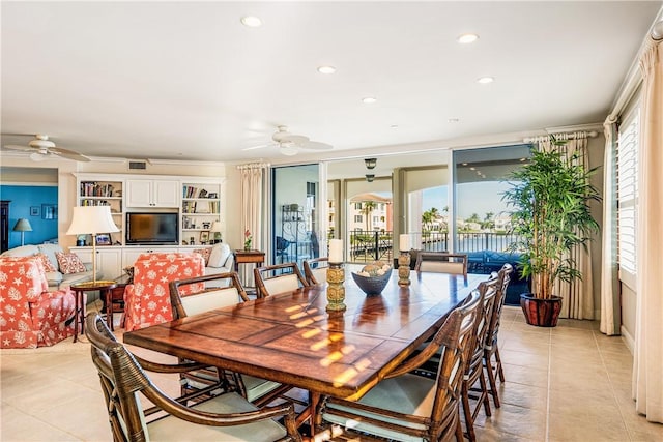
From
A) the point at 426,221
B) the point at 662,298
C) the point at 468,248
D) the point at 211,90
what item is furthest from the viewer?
the point at 426,221

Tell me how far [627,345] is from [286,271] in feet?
16.5

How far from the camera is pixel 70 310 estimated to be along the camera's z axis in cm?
435

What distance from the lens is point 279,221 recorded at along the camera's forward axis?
7758mm

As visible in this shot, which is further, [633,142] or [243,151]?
[243,151]

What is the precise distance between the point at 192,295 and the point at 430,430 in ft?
4.74

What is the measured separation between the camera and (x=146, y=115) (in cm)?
456

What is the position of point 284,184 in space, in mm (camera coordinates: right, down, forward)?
(-920, -708, 7750)

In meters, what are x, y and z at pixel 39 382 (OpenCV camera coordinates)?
(-2.27, 1.26, 3.10)

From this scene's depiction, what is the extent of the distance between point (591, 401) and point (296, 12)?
3.19m

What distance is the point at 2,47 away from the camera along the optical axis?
274cm

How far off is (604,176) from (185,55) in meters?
4.53

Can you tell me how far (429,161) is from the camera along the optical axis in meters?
8.60

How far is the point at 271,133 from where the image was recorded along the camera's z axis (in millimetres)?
5383

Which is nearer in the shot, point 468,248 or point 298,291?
point 298,291

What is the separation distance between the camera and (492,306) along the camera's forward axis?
2.39 m

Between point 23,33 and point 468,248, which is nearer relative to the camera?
point 23,33

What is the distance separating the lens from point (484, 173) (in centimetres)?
582

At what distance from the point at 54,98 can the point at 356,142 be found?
3815 millimetres

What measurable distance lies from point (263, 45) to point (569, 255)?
14.7 ft

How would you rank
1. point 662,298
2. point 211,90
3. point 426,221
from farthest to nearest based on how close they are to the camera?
point 426,221
point 211,90
point 662,298

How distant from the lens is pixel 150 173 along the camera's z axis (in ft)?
25.8

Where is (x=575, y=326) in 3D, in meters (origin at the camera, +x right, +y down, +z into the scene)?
(2.87, 1.24, 4.67)
